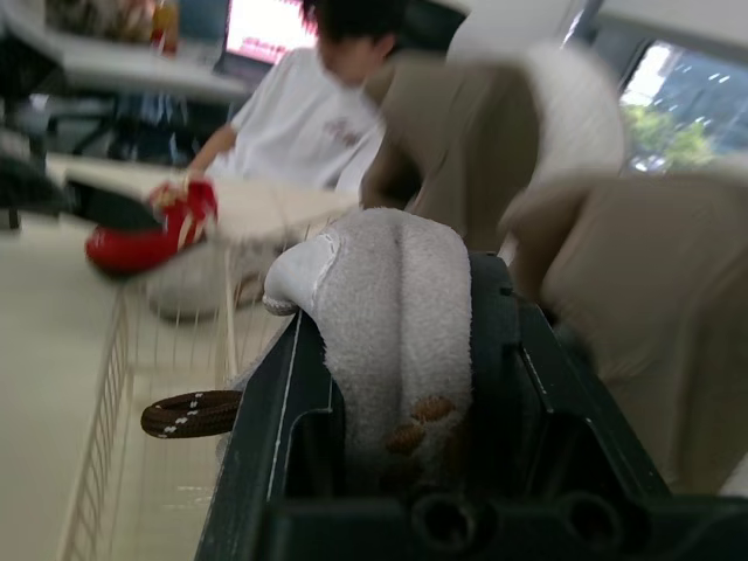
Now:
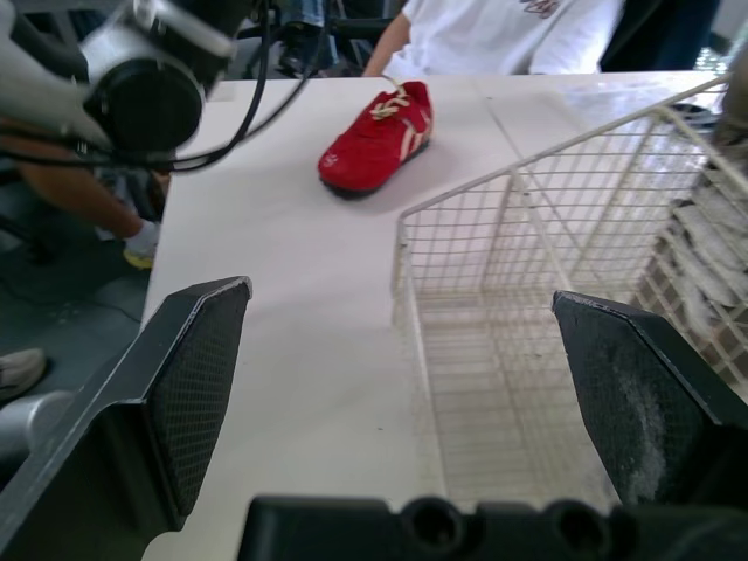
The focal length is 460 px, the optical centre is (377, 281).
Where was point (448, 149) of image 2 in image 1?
[231, 242]
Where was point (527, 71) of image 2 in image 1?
[334, 188]
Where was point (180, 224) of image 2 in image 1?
out of view
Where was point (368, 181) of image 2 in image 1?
[136, 264]
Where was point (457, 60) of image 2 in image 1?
[276, 170]
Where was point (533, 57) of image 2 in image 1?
[339, 177]
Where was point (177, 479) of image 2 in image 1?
on the gripper
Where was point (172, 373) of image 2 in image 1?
on the gripper
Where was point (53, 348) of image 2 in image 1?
out of view
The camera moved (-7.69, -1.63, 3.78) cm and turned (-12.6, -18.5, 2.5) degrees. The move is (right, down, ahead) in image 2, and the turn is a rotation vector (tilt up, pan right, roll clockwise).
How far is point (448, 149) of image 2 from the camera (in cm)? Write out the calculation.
Match in image 1: (231, 242)
Lens distortion: small
Without the rotation = (231, 242) rotated by (12.6, 18.5, -2.5) degrees = (378, 143)
Shift in x = 378 − 448 = -70 px
Pixels from centre = 378 − 377 = 1 px
Depth = (focal length × move right − pixels from centre × move ahead) ÷ shift = (460 × (-7.69) − 1 × 3.78) ÷ (-70) = (-3537.4 − 3.78) ÷ (-70) = -3541.18 ÷ (-70) = 50.6 cm
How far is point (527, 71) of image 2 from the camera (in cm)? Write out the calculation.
Match in image 1: (334, 188)
Lens distortion: small
Without the rotation = (334, 188) rotated by (12.6, 18.5, -2.5) degrees = (481, 70)
Shift in x = 481 − 527 = -46 px
Pixels from centre = 481 − 377 = 104 px
Depth = (focal length × move right − pixels from centre × move ahead) ÷ shift = (460 × (-7.69) − 104 × 3.78) ÷ (-46) = (-3537.4 − 393.12) ÷ (-46) = -3930.52 ÷ (-46) = 85.4 cm
